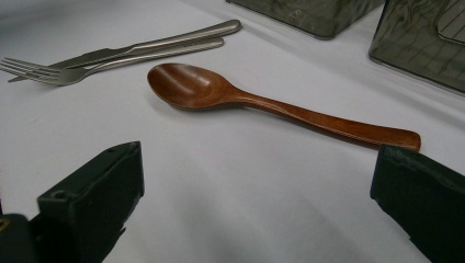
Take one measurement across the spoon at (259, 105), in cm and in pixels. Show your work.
Real size ≈ 17.5 cm
Endpoints: (148, 77), (419, 145)
Size in pixels = √((419 − 148)² + (145 − 77)²) = 279 px
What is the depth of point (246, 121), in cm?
16.0
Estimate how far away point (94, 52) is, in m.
0.241
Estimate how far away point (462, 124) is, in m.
0.136
